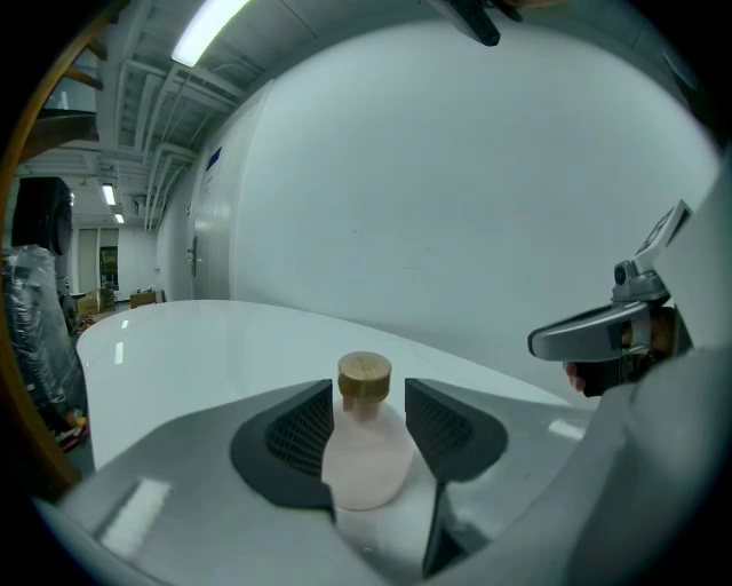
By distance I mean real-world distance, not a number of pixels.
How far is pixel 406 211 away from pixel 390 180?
9.8 centimetres

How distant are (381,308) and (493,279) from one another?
274 mm

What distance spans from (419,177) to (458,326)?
36.9 cm

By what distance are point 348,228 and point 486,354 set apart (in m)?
0.47

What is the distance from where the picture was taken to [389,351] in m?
0.32

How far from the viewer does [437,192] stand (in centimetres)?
35.2

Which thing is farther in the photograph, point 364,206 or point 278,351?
point 364,206

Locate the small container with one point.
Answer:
(368, 456)

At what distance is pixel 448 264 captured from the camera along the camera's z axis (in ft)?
1.20

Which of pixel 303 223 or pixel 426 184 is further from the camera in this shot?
pixel 303 223

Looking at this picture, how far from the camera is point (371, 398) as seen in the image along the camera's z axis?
0.271 feet

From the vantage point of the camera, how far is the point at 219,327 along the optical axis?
13.13 inches

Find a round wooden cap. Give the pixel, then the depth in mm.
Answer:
(363,379), 82 mm

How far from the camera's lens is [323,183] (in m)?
0.47

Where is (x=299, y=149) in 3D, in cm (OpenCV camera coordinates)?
(-25.1, -53.6, 49.8)

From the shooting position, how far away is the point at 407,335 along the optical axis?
0.42 metres

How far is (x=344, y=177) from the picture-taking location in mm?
441

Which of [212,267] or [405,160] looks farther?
[212,267]

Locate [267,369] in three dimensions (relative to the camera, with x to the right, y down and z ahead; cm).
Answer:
(-15.1, 11.2, 22.7)
